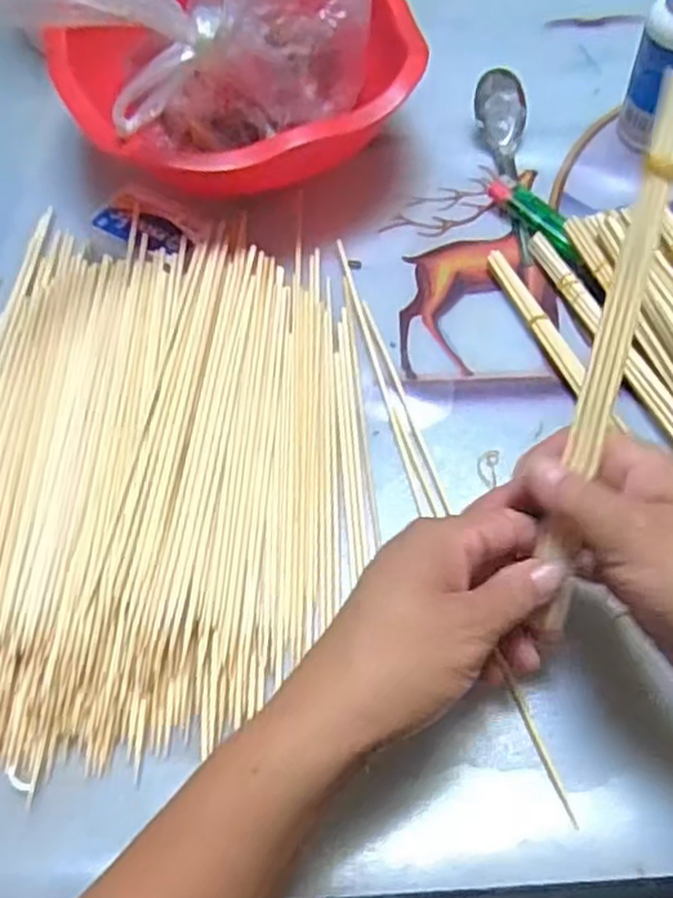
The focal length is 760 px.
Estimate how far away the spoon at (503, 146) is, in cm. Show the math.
Edge pixels: (520, 80), (522, 265)
Real size across the view ~ 13.5 cm
Apparent size = sqrt((522 - 520)**2 + (265 - 80)**2) = 185 px
Distance from the camera = focal length * real size / apparent size = 760 * 13.5 / 185 = 55.5 cm
